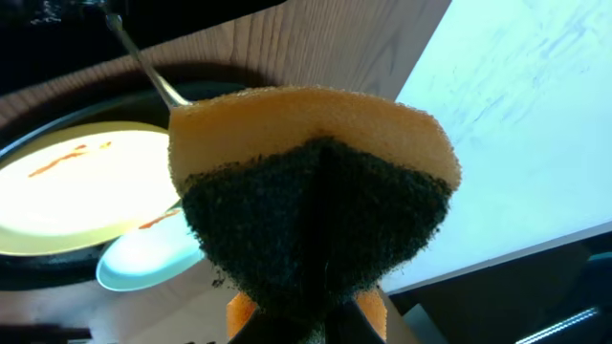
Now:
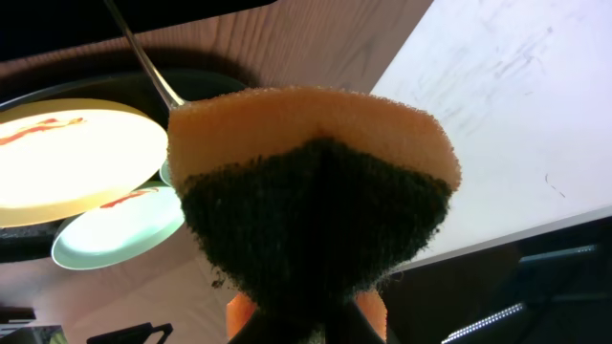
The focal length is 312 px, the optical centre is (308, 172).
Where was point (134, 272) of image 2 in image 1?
[179, 290]
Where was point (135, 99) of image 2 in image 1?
[159, 118]
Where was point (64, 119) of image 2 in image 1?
[94, 144]
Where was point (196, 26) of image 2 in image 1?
[212, 37]
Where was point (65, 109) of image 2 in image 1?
[93, 133]
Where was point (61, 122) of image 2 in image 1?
[91, 147]
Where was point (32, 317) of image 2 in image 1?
[89, 337]
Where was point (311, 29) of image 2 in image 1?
[331, 28]
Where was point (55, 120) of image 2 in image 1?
[86, 146]
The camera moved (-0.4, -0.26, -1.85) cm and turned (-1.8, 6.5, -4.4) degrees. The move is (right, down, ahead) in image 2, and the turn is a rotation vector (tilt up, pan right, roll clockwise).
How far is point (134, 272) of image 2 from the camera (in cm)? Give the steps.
In image 1: (179, 290)
Lens distortion: small
Corrected for the turn = (179, 290) rotated by (1.8, -6.5, 4.4) degrees = (128, 273)
Parallax in x = 128 - 134 = -6 px, too small to triangulate
Depth by eye ≈ 81.0 cm
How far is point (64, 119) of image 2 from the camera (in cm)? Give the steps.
In image 1: (94, 144)
Lens distortion: small
Corrected for the turn = (94, 144) rotated by (1.8, -6.5, 4.4) degrees = (40, 112)
Parallax in x = 40 - 64 = -24 px
Pixels from centre = 40 - 308 = -268 px
Depth = (focal length * move right - pixels from centre * move ahead) / parallax = (312 * (-0.4) - (-268) * (-1.85)) / (-24) = (-124.8 - 495.8) / (-24) = -620.6 / (-24) = 25.9 cm
